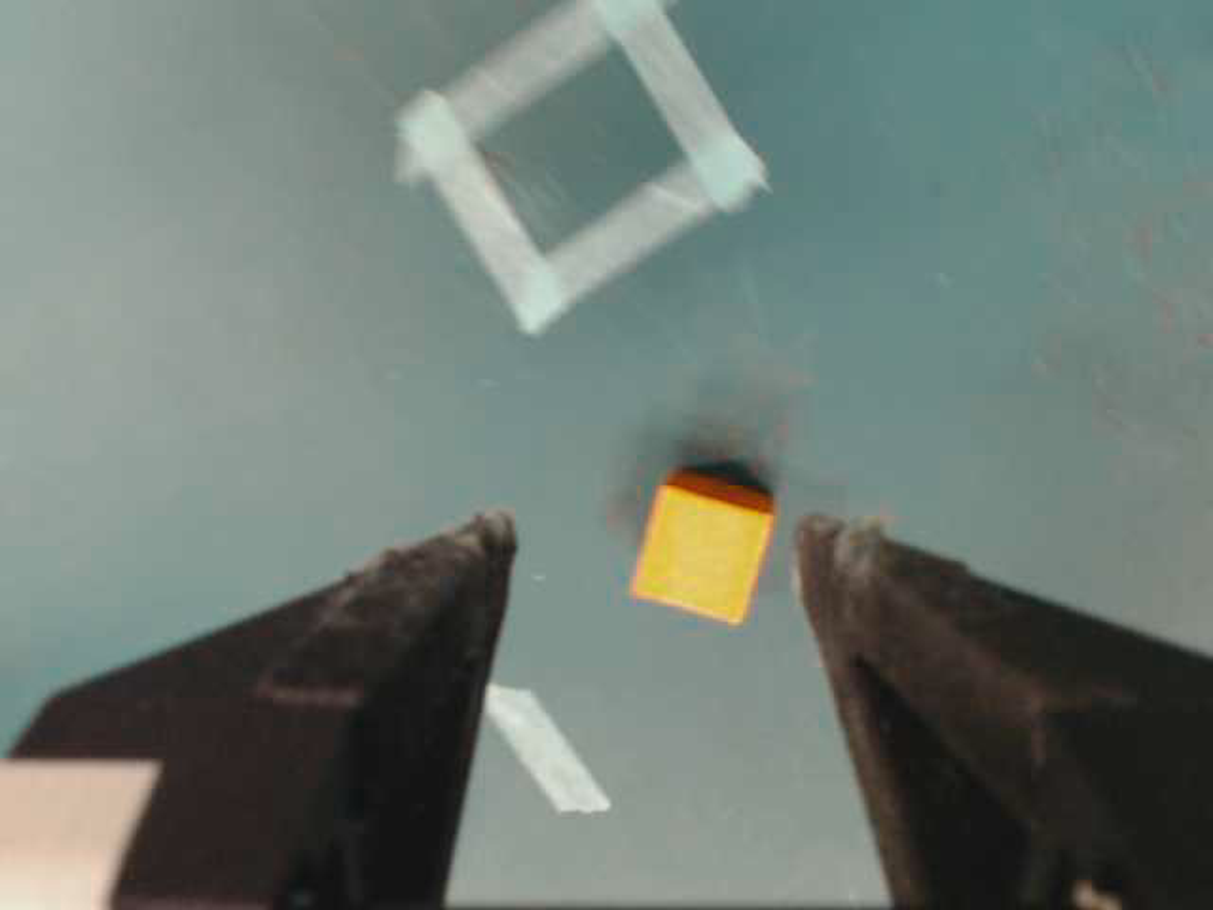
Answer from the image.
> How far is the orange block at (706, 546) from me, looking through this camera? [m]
0.279 meters
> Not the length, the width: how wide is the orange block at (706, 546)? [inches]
1.0 inches
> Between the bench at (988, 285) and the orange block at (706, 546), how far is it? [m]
0.088 meters
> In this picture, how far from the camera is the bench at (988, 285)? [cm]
28.0 centimeters
